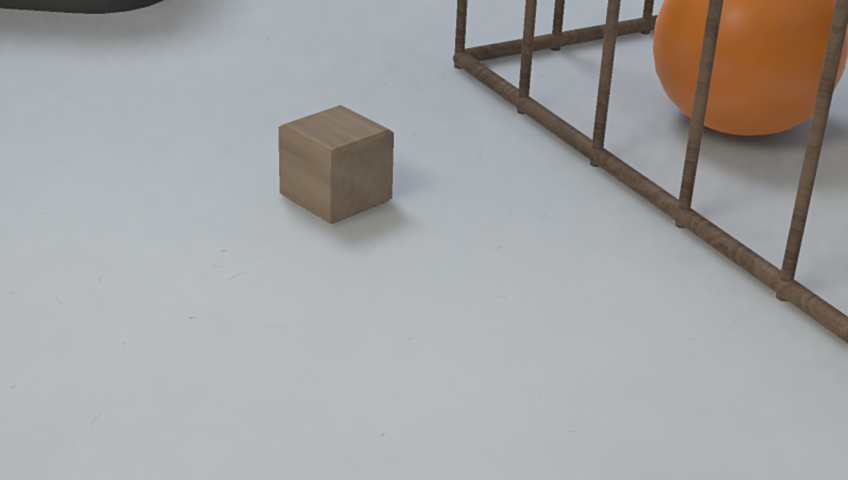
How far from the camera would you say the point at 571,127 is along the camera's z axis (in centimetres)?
47.0

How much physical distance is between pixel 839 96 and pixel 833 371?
195 mm

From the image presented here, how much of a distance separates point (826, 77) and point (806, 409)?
0.291 feet

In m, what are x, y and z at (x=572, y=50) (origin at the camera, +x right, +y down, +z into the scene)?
(0.063, -0.080, 0.553)

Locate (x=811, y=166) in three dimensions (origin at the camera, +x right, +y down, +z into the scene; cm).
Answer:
(10.8, -2.0, 36.6)

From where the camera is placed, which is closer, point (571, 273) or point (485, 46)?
point (571, 273)

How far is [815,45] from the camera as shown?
0.448 meters

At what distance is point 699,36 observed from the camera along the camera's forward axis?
0.454 m

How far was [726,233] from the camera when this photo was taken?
1.337ft

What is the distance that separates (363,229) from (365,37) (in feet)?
0.538

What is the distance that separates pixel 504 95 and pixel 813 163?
6.28 inches

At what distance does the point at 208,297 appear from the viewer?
1.242 feet

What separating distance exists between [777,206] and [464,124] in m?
0.118

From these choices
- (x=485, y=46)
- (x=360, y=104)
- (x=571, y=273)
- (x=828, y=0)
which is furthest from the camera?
(x=485, y=46)

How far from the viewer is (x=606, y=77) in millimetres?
443

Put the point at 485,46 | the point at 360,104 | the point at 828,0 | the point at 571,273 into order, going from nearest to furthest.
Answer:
the point at 571,273 < the point at 828,0 < the point at 360,104 < the point at 485,46

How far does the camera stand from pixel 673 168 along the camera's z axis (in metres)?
0.461

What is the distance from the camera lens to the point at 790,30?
44.5cm

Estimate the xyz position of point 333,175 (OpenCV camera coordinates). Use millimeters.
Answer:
(-28, -20, 408)

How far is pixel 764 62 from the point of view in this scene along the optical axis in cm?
44.7

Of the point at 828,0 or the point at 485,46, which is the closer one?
the point at 828,0

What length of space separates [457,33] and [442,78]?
0.063ft
